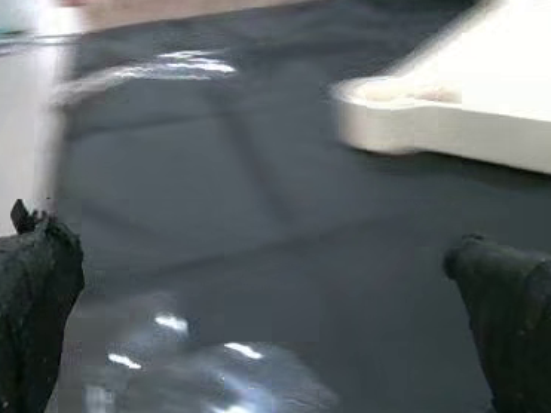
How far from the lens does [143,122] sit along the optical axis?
0.45 metres

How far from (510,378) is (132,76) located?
50.0 cm

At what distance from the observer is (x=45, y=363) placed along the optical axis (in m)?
0.09

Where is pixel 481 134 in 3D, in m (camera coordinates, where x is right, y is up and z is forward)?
(0.121, 0.043, 0.362)

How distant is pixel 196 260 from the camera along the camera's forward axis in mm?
298

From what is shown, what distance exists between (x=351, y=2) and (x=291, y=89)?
0.996ft

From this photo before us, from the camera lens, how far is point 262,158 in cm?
39.0

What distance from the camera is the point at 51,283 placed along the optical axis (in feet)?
0.29

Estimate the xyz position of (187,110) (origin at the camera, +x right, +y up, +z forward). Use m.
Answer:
(-0.068, 0.075, 0.464)

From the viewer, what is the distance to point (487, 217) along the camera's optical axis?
0.32m

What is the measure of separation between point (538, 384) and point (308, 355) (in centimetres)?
16.4

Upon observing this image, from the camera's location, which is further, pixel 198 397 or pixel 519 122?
pixel 519 122

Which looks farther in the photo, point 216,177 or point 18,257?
point 216,177

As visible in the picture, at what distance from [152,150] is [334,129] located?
126 mm

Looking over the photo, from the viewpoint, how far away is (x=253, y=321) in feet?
0.85

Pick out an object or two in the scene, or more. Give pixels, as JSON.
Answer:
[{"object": "shiny clear plastic film", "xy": [195, 391]}]

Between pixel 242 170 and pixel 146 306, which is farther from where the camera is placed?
pixel 242 170

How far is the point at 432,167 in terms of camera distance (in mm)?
368
